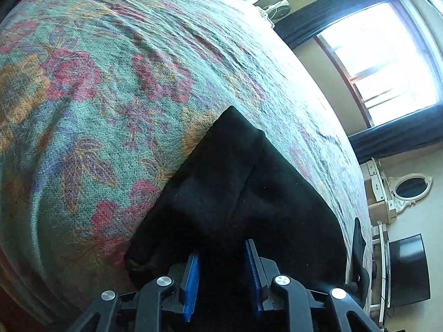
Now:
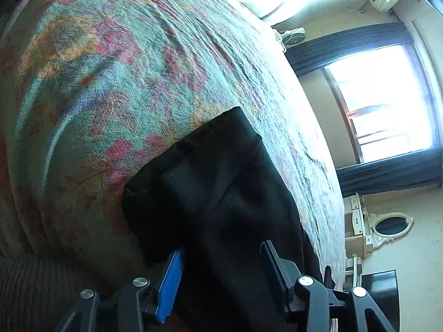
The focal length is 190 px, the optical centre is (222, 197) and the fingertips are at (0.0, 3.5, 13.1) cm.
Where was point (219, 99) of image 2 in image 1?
[213, 102]
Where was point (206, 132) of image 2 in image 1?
[204, 149]
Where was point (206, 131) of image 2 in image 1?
[203, 148]
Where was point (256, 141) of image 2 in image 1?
[260, 138]
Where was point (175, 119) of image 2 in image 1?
[163, 148]
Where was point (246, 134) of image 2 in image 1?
[248, 133]
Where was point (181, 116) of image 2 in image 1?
[170, 142]
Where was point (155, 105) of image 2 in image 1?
[134, 139]
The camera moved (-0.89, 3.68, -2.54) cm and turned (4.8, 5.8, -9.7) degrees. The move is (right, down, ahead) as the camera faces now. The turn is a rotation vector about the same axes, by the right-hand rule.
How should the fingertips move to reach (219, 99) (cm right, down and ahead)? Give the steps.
Match in image 1: (213, 102)
Lens distortion: too large to triangulate
Estimated depth ≈ 21.9 cm
Right of the camera ≈ -0.4 cm
Down from the camera ≈ -12.6 cm
Offset = (right, down, depth) - fingertips = (-0.4, -12.6, 21.9) - (0.0, 3.5, 13.1) = (-0.4, -16.1, 8.8) cm
Would closing now pinch that exact spot? no
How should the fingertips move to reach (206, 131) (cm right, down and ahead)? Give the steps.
Match in image 1: (203, 148)
Lens distortion: too large to triangulate
Estimated depth ≈ 15.6 cm
Right of the camera ≈ -1.4 cm
Down from the camera ≈ -5.7 cm
Offset = (right, down, depth) - fingertips = (-1.4, -5.7, 15.6) - (0.0, 3.5, 13.1) = (-1.4, -9.2, 2.5) cm
Would closing now pinch that exact spot? no
